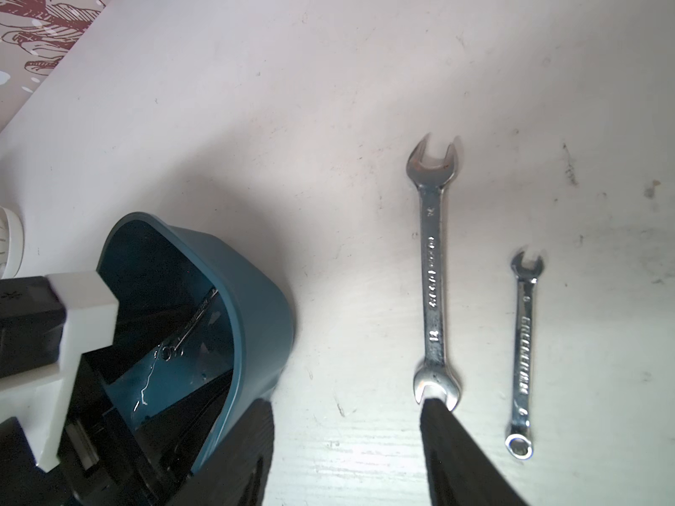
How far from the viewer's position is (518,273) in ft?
0.489

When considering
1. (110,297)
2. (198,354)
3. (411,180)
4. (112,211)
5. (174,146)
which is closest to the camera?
(110,297)

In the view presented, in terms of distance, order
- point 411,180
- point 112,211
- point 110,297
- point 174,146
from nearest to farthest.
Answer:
point 110,297 → point 411,180 → point 174,146 → point 112,211

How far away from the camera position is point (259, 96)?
0.795 ft

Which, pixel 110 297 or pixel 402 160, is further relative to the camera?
pixel 402 160

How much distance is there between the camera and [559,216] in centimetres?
14.3

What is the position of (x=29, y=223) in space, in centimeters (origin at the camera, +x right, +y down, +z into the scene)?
(-48.6, -4.3, 46.0)

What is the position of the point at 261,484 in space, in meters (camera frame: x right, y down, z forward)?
(-0.023, 0.065, 0.087)

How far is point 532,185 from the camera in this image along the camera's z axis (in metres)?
0.149

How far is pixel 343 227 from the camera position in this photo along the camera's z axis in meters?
0.201

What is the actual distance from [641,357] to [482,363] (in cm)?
6.7

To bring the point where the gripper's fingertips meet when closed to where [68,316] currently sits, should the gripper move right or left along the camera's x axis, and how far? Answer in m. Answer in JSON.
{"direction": "left", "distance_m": 0.121}

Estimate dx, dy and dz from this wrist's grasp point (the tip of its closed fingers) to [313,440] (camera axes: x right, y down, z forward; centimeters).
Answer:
(-2.0, 7.7, 11.1)

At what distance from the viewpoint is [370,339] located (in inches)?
7.44

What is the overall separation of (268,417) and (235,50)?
285 millimetres

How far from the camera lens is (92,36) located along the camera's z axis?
1.269 ft

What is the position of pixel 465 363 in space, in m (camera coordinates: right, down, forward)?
(0.074, 0.059, 0.161)

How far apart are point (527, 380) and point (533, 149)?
0.114 m

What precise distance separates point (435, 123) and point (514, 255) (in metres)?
0.087

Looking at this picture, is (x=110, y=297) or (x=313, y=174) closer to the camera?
(x=110, y=297)

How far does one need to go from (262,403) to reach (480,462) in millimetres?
62

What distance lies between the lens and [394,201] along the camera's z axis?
184 millimetres

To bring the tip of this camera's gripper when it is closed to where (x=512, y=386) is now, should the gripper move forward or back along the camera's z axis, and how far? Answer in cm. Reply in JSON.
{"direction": "forward", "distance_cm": 5.5}

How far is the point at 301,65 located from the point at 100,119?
0.313 m

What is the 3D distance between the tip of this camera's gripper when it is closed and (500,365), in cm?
10.4

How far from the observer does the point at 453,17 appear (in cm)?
17.0

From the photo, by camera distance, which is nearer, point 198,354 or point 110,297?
point 110,297
